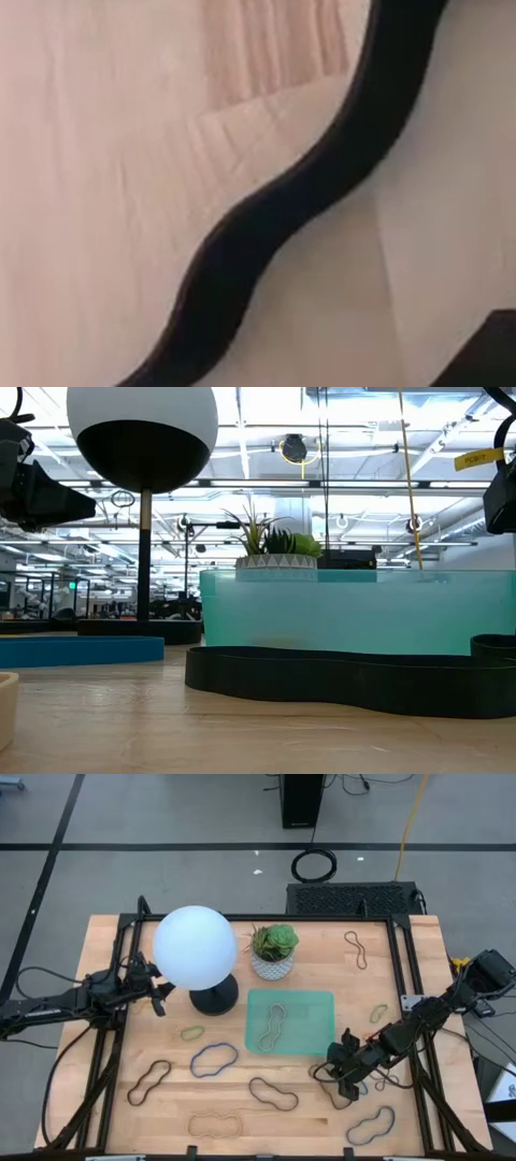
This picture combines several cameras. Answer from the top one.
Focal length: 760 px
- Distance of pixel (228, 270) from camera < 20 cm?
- Yes.
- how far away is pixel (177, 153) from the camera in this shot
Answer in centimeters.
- Depth: 13 cm.
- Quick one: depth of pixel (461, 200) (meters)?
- It's about 0.11 m away.
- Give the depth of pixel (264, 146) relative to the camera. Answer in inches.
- About 5 in from the camera.
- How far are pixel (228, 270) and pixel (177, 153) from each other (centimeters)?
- 2 cm or so.
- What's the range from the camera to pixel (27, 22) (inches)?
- That's 6 in.
